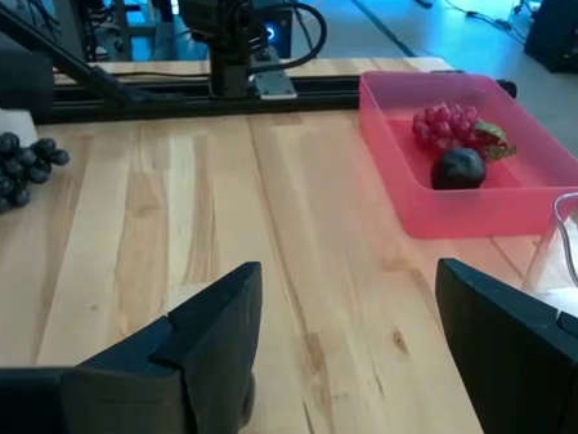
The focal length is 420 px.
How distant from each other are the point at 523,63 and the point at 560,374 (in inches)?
146.90

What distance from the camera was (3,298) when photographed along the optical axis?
0.342m

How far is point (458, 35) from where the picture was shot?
3528 millimetres

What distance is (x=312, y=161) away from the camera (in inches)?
19.73

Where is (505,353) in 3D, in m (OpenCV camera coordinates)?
(0.039, 0.025, 0.073)

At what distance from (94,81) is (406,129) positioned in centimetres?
39.7

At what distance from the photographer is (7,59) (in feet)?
1.029

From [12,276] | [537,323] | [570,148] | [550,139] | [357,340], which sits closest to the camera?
[537,323]

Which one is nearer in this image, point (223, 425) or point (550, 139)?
point (223, 425)

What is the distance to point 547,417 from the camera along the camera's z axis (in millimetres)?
62

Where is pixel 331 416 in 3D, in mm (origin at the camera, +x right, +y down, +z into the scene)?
(29, 133, 279)

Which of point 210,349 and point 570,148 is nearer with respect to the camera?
point 210,349

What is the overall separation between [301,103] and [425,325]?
36.2 centimetres

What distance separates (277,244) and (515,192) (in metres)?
0.223

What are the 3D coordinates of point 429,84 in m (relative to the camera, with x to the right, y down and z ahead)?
(0.192, -0.181, 0.559)

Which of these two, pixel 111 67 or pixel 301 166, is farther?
pixel 111 67

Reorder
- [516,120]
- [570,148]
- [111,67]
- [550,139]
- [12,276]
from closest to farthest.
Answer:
[12,276], [550,139], [516,120], [111,67], [570,148]

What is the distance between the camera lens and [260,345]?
1.039ft

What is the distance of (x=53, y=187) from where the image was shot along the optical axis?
1.464ft

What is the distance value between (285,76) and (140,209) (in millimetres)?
305

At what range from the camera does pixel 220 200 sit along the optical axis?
44.1 centimetres

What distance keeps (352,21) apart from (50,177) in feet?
12.034

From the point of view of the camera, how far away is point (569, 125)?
237.8 cm
